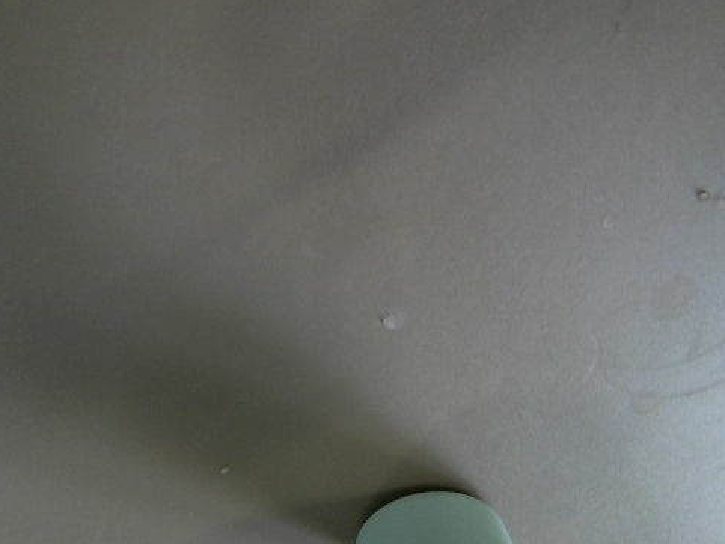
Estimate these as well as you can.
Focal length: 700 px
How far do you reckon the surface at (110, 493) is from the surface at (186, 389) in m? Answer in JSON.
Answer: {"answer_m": 0.059}
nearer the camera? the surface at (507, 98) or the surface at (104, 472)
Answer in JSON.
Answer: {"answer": "surface at (507, 98)"}
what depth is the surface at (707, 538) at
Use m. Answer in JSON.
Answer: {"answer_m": 0.281}
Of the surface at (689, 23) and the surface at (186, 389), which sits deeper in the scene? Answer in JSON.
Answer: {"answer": "surface at (186, 389)"}
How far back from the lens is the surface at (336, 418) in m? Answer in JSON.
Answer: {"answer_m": 0.231}
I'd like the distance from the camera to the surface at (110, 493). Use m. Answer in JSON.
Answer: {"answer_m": 0.246}
